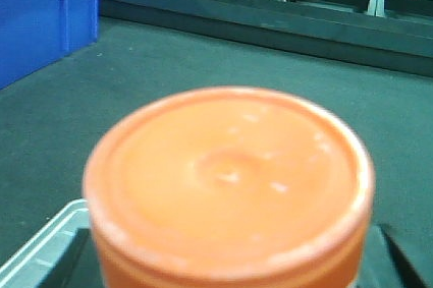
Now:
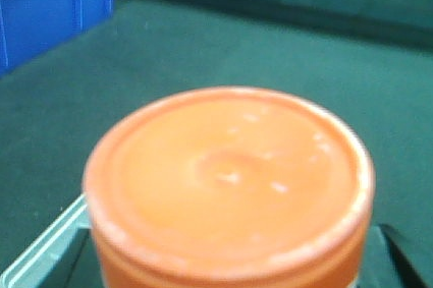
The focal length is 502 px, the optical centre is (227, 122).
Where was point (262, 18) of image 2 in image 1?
[242, 42]
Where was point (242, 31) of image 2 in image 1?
[224, 53]
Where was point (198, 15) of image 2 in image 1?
[180, 39]
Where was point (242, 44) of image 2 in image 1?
[223, 65]
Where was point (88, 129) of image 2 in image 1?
[73, 145]
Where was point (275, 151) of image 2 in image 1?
moved
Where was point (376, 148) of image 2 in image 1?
hidden
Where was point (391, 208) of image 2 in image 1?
hidden
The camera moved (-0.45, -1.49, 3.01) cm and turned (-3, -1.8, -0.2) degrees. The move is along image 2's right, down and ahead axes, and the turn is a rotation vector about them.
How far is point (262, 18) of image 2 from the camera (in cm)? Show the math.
Same point in image 1: (242, 42)
Lens distortion: small
Without the rotation = (242, 42) rotated by (3, 1.8, 0.2) degrees = (258, 15)
Shift in x = 258 - 262 = -4 px, too small to triangulate
Depth by eye ≈ 103.7 cm
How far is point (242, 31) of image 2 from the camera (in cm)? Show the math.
Same point in image 1: (224, 53)
Lens distortion: small
Without the rotation = (224, 53) rotated by (3, 1.8, 0.2) degrees = (240, 26)
Shift in y = 26 - 31 = -5 px, too small to triangulate
Depth by eye ≈ 97.0 cm
